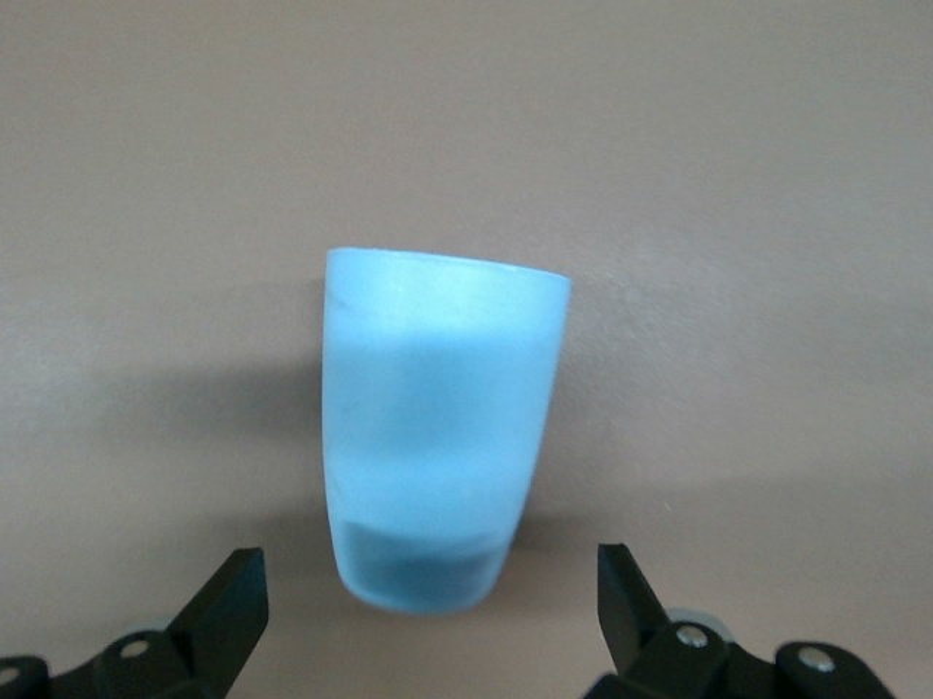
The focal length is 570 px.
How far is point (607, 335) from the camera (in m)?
0.21
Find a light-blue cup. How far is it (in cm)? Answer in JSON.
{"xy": [442, 345], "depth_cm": 14.8}
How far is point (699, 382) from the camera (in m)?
0.21
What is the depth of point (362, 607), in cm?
21.7
